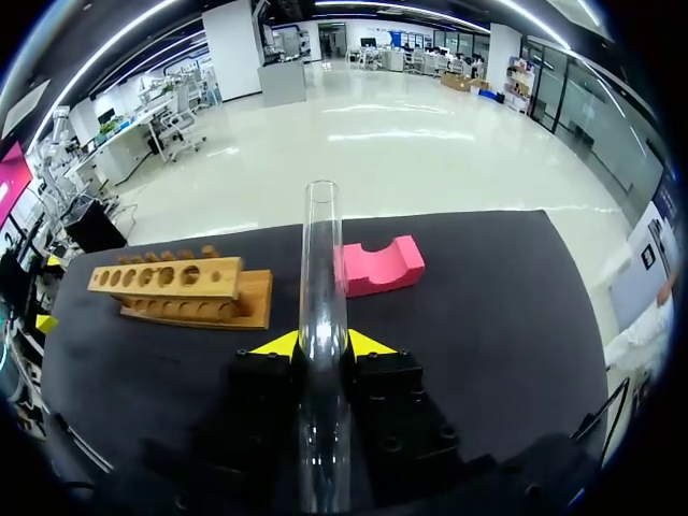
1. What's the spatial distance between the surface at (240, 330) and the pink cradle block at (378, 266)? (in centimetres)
approx. 16.1 cm
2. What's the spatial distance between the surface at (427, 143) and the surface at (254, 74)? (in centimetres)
approx. 373.8 cm
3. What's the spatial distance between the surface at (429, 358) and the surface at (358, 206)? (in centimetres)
approx. 139.8 cm
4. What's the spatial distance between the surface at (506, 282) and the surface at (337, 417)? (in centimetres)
approx. 27.6 cm
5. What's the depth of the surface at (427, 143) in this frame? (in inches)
approx. 82.0 in
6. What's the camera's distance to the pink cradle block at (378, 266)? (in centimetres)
approx. 22.9 cm
